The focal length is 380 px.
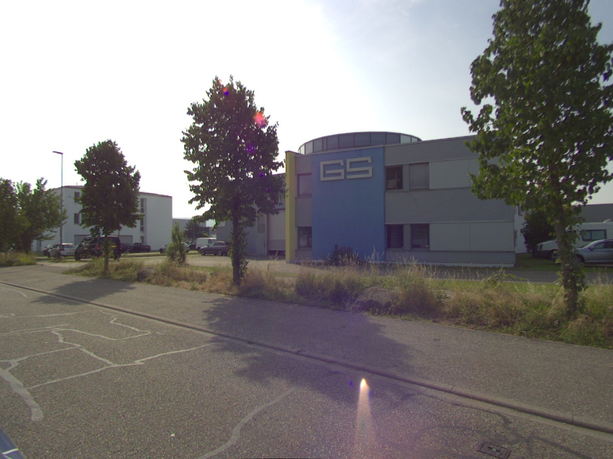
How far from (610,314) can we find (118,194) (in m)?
15.4

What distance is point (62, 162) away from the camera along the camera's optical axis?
28.0 meters

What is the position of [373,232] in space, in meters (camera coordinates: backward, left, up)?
(-22.66, -3.87, -0.17)

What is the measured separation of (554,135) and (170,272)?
37.5 feet

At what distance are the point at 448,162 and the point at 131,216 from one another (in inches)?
642

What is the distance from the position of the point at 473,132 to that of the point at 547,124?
1.05 metres

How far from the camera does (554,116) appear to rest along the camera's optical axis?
223 inches

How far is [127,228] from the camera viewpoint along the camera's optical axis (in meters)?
16.0

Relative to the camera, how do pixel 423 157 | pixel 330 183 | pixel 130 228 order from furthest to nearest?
pixel 330 183 > pixel 423 157 > pixel 130 228

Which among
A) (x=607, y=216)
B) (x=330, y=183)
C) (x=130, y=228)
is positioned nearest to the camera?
(x=130, y=228)

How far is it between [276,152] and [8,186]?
80.1ft

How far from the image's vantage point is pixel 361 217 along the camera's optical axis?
23.0 metres

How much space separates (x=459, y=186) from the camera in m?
21.1

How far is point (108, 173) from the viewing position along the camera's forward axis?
1522 cm

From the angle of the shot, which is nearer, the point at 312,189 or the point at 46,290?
the point at 46,290

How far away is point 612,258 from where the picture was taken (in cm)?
2050

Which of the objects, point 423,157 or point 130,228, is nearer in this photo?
point 130,228

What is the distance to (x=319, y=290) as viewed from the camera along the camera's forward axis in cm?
935

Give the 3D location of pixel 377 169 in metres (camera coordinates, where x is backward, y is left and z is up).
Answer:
(-22.64, -4.13, 3.41)

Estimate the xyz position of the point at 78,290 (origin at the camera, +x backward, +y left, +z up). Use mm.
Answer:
(-11913, 7370, -1933)

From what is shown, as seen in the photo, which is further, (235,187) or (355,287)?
(235,187)

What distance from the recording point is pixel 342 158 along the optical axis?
23527 millimetres

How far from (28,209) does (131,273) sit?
23560 mm
